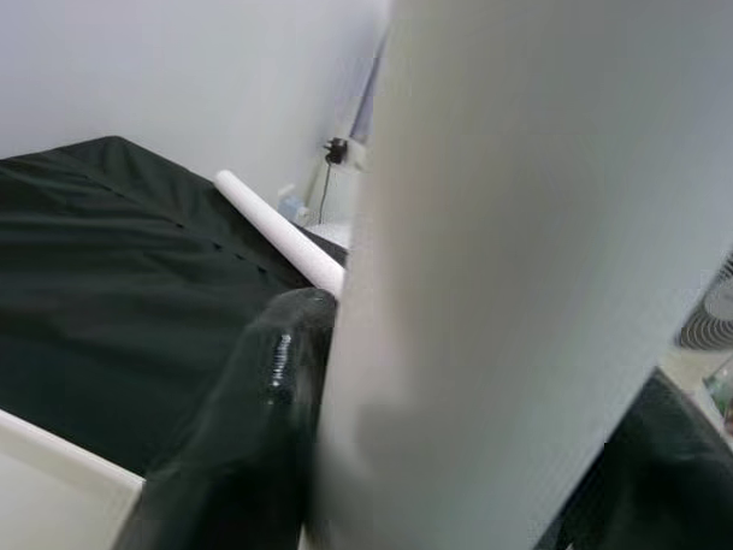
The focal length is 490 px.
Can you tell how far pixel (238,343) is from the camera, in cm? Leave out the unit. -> 7.1
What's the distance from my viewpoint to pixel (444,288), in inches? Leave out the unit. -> 2.1
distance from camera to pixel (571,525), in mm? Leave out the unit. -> 64
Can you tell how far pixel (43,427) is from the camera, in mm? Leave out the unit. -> 275
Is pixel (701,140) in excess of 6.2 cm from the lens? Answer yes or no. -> No
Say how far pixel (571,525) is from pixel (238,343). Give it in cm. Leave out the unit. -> 5.2
